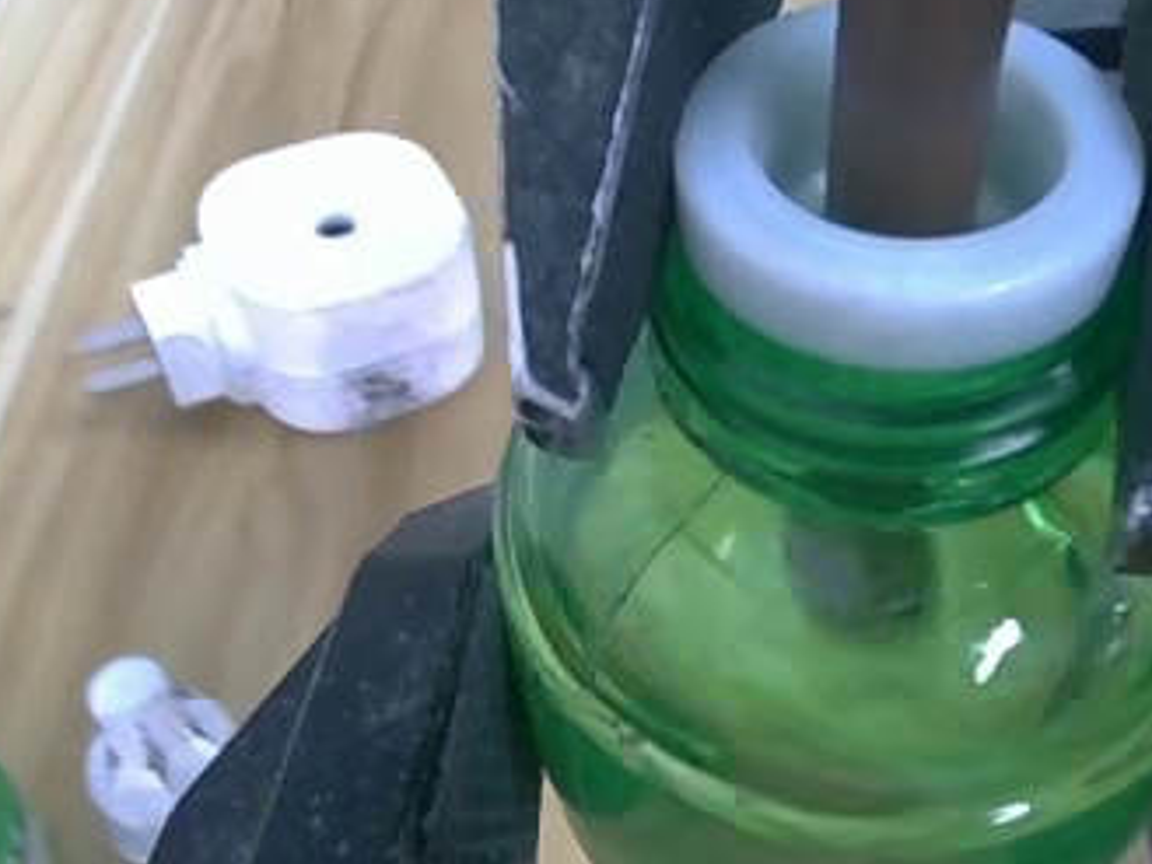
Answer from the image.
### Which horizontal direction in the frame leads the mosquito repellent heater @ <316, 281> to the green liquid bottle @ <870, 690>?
right

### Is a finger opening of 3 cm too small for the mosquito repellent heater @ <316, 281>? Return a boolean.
true

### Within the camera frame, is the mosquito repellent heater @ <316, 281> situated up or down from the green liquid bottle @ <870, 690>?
up

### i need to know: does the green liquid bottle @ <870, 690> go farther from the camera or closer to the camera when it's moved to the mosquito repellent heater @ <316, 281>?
farther

